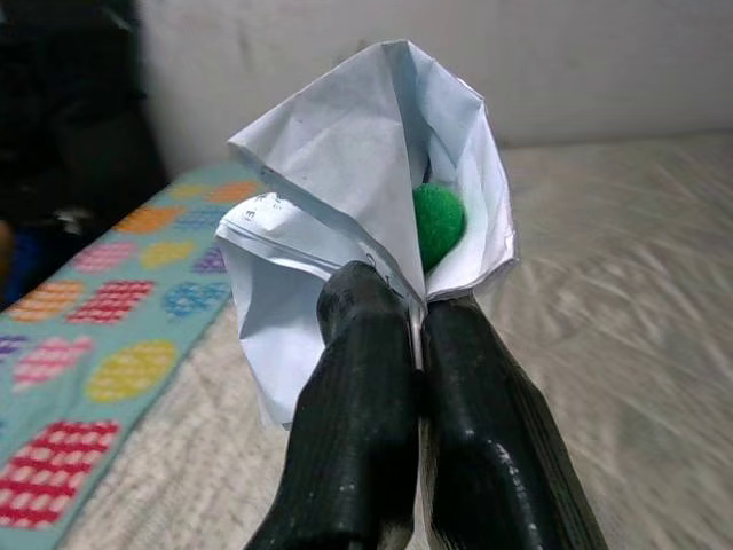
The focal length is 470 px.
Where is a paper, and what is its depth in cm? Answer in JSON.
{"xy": [341, 151], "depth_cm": 9.3}
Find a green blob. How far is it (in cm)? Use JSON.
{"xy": [439, 209], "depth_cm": 10.4}
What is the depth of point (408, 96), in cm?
10.6
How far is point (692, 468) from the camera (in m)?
0.46
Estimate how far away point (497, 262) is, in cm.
8.6
